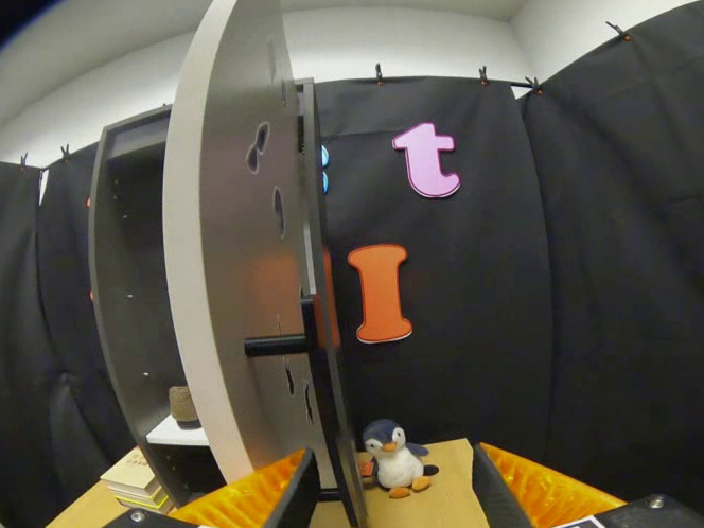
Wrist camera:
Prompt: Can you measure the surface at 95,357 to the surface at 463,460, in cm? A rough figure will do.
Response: 116 cm

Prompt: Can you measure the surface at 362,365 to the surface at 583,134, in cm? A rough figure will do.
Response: 97 cm

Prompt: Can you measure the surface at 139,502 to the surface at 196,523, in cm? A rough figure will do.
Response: 77 cm

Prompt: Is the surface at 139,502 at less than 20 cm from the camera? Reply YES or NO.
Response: NO

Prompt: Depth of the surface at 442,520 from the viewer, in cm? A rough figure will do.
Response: 49 cm

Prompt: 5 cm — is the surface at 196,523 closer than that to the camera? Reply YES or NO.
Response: NO

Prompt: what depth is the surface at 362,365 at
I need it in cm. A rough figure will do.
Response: 90 cm

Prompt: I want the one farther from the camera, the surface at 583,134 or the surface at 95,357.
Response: the surface at 95,357

